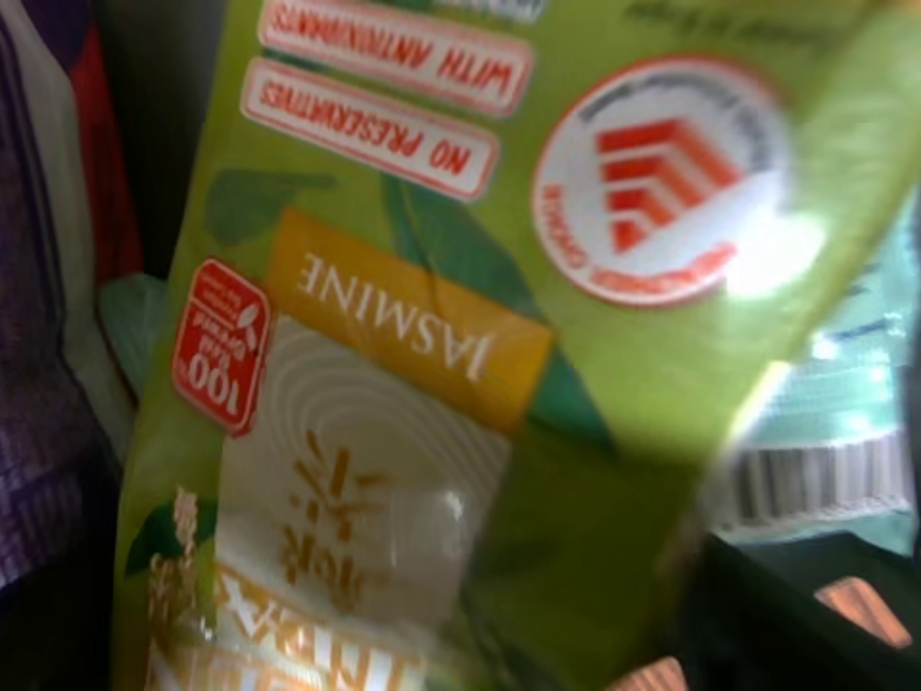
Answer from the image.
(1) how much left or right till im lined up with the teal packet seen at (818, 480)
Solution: right by 2.6 inches
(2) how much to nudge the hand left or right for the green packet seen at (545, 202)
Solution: right by 0.5 inches
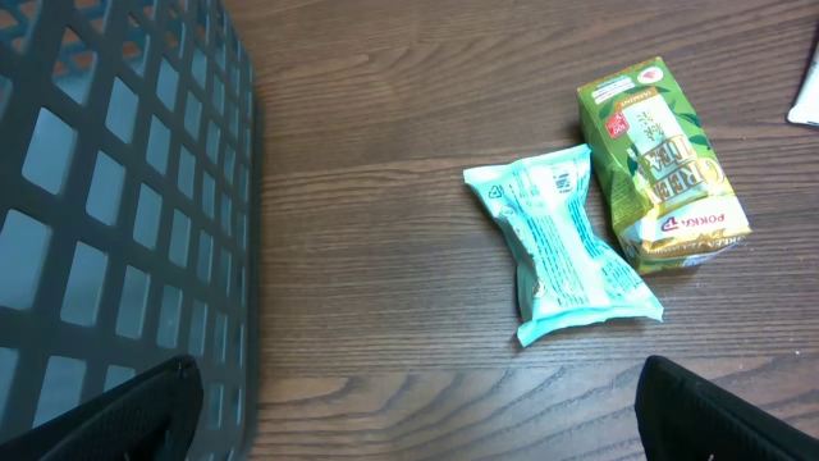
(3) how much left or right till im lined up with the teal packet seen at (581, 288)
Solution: right by 3.9 inches
